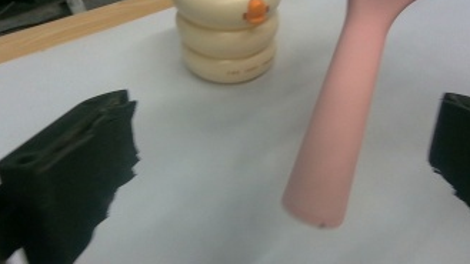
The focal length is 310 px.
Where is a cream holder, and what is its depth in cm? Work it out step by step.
Position in the image: (225, 42)
Opposite edges: (176, 18), (277, 18)
Apparent size = 277 − 176 = 101 px
Real size ≈ 9.6 cm
Depth = focal length × real size / apparent size = 310 × 9.6 / 101 = 29.5 cm
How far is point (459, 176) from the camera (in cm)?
8.0
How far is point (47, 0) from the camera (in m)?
1.62
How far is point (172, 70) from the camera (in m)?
0.33
